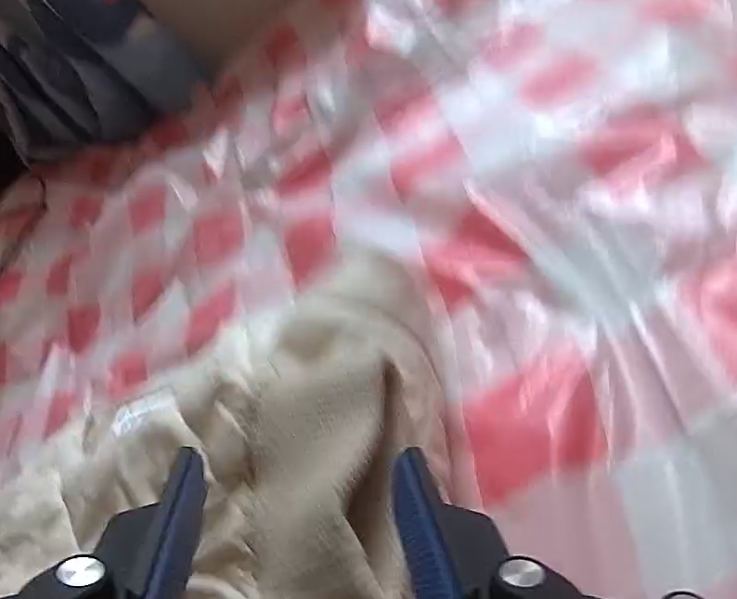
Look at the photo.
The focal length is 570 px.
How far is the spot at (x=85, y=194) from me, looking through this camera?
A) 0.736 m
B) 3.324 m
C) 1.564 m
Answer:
A) 0.736 m
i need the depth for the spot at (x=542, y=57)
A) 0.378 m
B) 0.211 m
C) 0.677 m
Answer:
A) 0.378 m
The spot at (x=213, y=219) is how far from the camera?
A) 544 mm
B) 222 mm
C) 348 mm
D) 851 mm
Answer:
A) 544 mm
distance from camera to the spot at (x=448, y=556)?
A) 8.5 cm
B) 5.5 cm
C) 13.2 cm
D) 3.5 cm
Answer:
A) 8.5 cm
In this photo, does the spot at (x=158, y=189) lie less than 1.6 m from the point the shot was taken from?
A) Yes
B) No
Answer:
A) Yes
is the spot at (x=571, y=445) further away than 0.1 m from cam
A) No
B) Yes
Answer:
B) Yes
